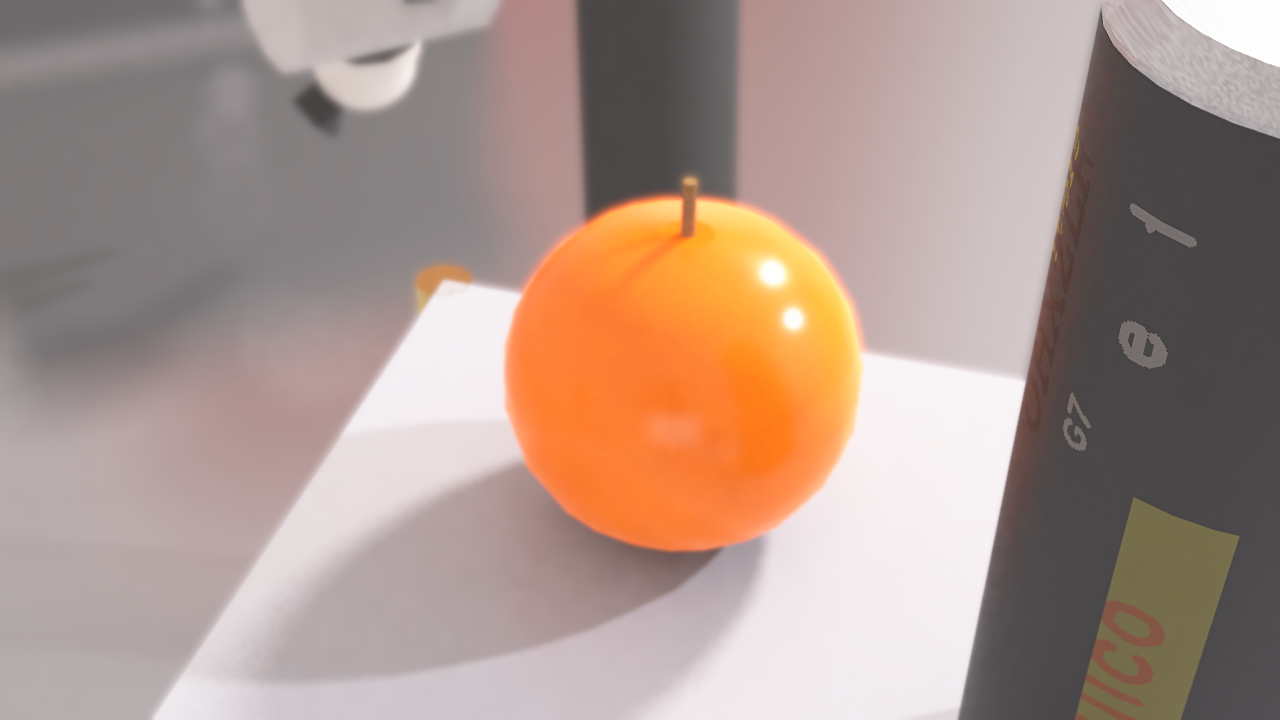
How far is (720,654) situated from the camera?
0.28 m

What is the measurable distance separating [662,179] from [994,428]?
41.9 centimetres

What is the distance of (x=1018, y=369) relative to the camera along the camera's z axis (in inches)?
44.77

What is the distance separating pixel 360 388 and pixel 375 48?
1.196 ft

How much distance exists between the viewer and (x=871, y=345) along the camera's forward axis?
3.794 feet

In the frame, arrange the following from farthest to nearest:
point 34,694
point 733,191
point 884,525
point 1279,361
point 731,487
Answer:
1. point 34,694
2. point 733,191
3. point 884,525
4. point 731,487
5. point 1279,361

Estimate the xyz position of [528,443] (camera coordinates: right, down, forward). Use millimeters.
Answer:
(-19, 14, 276)

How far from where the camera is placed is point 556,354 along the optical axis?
0.27 metres

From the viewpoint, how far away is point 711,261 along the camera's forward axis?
0.27 metres

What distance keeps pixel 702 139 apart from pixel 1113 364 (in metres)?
0.55

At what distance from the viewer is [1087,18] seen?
159.4cm

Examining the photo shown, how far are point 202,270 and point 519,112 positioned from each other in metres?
0.34

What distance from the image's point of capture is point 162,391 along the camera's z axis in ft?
3.61

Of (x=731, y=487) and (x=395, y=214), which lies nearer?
(x=731, y=487)

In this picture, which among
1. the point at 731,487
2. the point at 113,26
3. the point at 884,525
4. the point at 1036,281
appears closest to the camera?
the point at 731,487

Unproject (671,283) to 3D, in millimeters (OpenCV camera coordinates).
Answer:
(5, -12, 263)

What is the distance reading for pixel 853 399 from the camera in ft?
0.91

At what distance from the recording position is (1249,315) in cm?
16.6

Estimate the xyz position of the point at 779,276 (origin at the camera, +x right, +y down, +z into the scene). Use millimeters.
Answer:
(23, -14, 268)

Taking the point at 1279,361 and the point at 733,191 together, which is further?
the point at 733,191

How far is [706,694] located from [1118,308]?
0.12 metres

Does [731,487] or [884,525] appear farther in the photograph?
[884,525]

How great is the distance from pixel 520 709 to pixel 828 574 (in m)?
0.06
